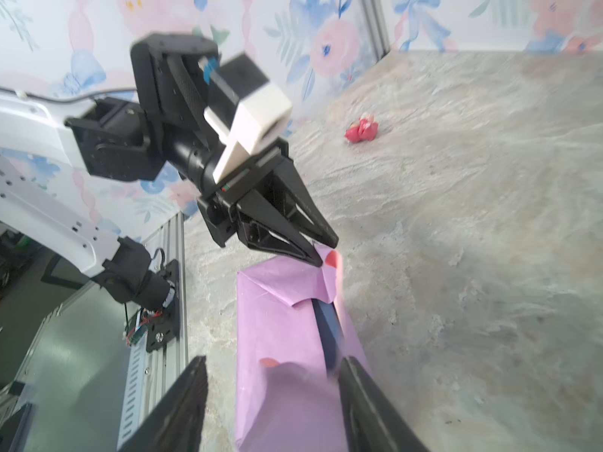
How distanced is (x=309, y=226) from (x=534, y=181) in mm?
271

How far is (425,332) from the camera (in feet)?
0.886

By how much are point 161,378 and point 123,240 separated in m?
0.224

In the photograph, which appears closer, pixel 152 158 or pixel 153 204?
pixel 152 158

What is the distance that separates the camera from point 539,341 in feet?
0.762

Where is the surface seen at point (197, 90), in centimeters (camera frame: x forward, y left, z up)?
(20.5, 8.8, 10.7)

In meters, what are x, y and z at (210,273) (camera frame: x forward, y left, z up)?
(0.485, 0.182, -0.088)

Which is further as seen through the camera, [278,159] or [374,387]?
[278,159]

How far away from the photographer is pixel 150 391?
37.3 centimetres

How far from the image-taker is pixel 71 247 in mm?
347

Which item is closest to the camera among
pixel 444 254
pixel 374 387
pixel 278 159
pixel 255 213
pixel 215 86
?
pixel 374 387

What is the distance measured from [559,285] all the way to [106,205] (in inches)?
33.87

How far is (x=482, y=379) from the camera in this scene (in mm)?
231

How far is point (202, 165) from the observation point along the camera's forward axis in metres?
0.229

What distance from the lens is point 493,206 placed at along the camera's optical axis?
1.044 ft

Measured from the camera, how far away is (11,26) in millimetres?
413

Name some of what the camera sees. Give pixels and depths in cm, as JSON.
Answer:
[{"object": "red toy", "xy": [361, 131], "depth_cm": 48.5}, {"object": "box", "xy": [326, 332], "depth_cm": 17.6}]

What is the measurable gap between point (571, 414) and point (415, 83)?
1.738 ft
